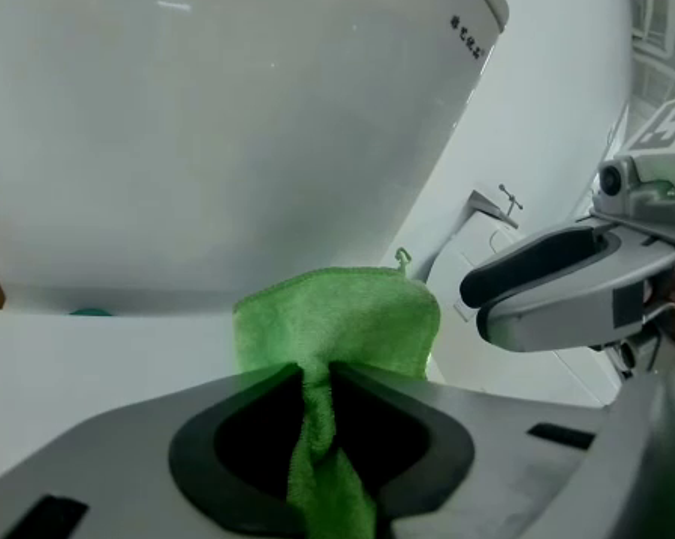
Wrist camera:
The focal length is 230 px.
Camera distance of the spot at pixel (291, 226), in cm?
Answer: Looks like 15.4 cm.
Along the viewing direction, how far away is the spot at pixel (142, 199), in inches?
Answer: Roughly 3.7 in from the viewpoint.
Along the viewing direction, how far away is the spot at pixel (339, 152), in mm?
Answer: 133 mm.
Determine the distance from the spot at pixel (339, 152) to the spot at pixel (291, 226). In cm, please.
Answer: Around 5.9 cm.
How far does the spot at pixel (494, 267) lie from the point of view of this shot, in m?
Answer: Maybe 0.137 m.
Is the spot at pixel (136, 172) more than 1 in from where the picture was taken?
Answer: yes
